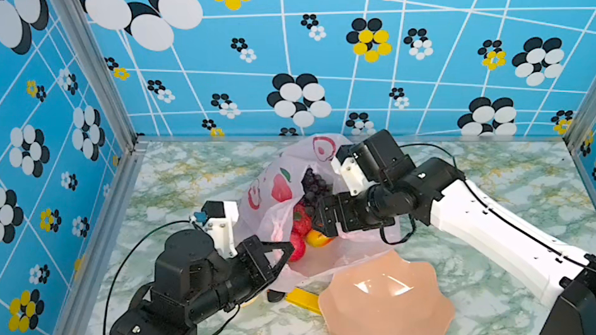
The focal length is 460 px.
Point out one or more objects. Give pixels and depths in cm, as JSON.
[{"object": "yellow flat piece", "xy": [303, 299], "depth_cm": 93.7}, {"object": "pink scalloped fruit plate", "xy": [390, 313], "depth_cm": 92.7}]
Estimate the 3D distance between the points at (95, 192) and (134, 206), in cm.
12.1
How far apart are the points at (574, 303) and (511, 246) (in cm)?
8.9
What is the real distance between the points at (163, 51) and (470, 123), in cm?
79.5
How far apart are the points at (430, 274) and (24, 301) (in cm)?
76.5
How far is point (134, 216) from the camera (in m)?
1.082
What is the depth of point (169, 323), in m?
0.560
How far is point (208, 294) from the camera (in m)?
0.586
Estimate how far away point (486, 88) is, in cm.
114.8
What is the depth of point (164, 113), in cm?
121.8
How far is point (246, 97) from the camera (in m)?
1.181
